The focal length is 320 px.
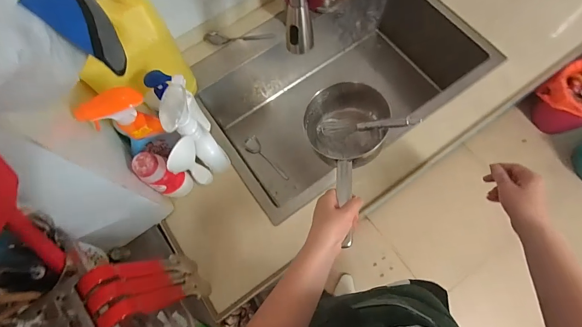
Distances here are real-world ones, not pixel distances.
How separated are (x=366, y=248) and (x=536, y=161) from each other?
40.86 inches

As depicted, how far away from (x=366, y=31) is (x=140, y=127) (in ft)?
2.562

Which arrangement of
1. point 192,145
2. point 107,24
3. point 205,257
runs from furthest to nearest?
1. point 205,257
2. point 192,145
3. point 107,24

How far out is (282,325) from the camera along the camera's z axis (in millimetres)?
386

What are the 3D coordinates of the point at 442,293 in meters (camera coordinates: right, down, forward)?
(0.453, 0.390, 0.952)

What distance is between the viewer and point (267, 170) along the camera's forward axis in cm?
91.8

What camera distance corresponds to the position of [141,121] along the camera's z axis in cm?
53.2

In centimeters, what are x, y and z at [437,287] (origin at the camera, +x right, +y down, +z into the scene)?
(44.2, 37.4, 96.0)

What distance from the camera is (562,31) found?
1.013 metres

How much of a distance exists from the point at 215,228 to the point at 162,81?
0.300m

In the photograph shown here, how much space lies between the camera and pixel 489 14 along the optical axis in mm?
1050

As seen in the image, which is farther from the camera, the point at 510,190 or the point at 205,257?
the point at 205,257

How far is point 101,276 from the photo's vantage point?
1.140ft

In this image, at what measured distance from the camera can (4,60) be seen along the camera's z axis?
0.682 ft

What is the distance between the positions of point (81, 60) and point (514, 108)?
1.806 metres

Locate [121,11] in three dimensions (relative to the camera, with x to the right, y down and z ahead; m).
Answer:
(-0.290, -0.260, 0.543)

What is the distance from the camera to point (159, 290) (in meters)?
0.411

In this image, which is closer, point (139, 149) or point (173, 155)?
point (173, 155)

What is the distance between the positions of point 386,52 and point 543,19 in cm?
49.3

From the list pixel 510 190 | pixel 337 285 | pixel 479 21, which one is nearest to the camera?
pixel 510 190

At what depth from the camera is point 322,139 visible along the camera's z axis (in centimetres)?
66.0

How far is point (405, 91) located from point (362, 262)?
778mm

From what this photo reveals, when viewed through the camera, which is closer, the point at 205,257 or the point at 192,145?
the point at 192,145
